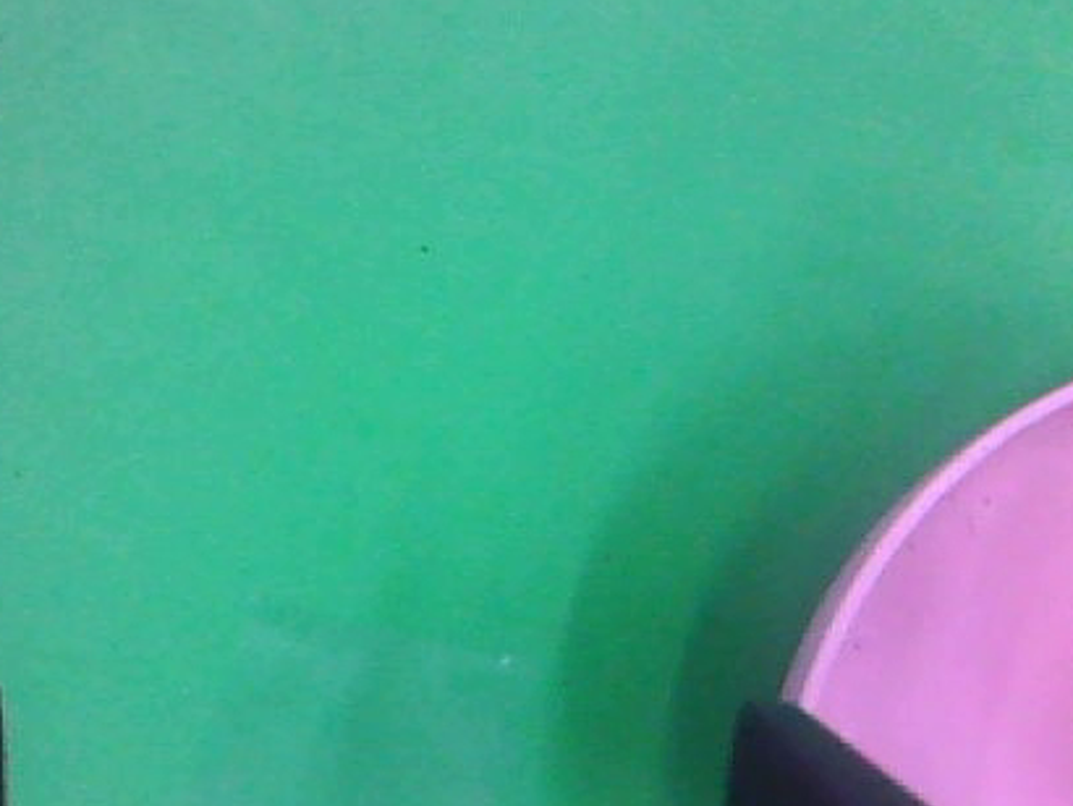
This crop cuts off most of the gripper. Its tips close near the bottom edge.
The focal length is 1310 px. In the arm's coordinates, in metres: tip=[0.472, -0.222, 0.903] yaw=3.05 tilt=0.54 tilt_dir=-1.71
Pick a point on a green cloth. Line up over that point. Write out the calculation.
Green cloth: pixel (331, 336)
Where the gripper would land: (342, 725)
Gap right in the picture ≈ -0.003 m
Gap up in the picture ≈ 0.079 m
Picture right, in the arm's axes = (cos(yaw), sin(yaw)) = (cos(3.05), sin(3.05)) = (-0.996, 0.091)
Picture up, in the arm's axes = (-sin(yaw), cos(yaw)) = (-0.091, -0.996)
Move = gap right × picture right + gap up × picture up = -0.003 × (-0.996, 0.091) + 0.079 × (-0.091, -0.996) = (-0.004, -0.079) m
New position = tip + move = (0.472, -0.222) + (-0.004, -0.079) = (0.468, -0.301) m
Length of the move = √((-0.004)² + (-0.079)²) = 0.079 m
Lined up already (within 0.02 m)? 0.079 ≥ 0.02, so no
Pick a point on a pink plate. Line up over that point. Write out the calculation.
Pink plate: pixel (1006, 647)
Where the gripper would land: (342, 725)
Gap right in the picture ≈ 0.135 m
Gap up in the picture ≈ 0.015 m
Picture right, in the arm's axes = (cos(yaw), sin(yaw)) = (cos(3.05), sin(3.05)) = (-0.996, 0.091)
Picture up, in the arm's axes = (-sin(yaw), cos(yaw)) = (-0.091, -0.996)
Move = gap right × picture right + gap up × picture up = 0.135 × (-0.996, 0.091) + 0.015 × (-0.091, -0.996) = (-0.136, -0.003) m
New position = tip + move = (0.472, -0.222) + (-0.136, -0.003) = (0.336, -0.225) m
Length of the move = √((-0.136)² + (-0.003)²) = 0.136 m
Lined up already (within 0.02 m)? 0.136 ≥ 0.02, so no
